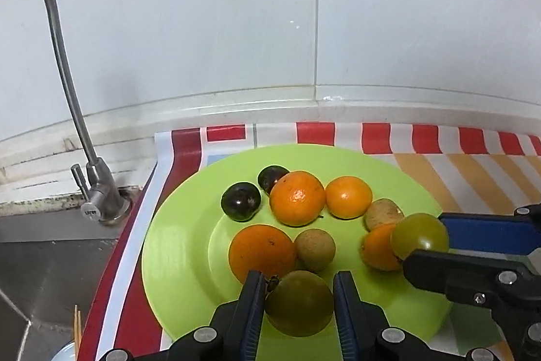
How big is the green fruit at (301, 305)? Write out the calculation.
Physical size ~ 2.7 cm
Edge pixels: (281, 332), (322, 278)
Size in the image = sqrt((322 - 281)**2 + (332 - 278)**2) = 68 px
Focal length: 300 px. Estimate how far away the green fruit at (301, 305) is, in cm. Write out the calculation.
Distance from the camera = focal length * physical size / size in the image = 300 * 2.7 / 68 = 11.9 cm
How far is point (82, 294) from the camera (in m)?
0.195
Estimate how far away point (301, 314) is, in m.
0.109
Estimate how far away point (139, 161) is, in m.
0.305
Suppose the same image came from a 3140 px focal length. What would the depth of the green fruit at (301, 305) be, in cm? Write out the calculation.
Distance from the camera = focal length * physical size / size in the image = 3140 * 2.7 / 68 = 124.7 cm
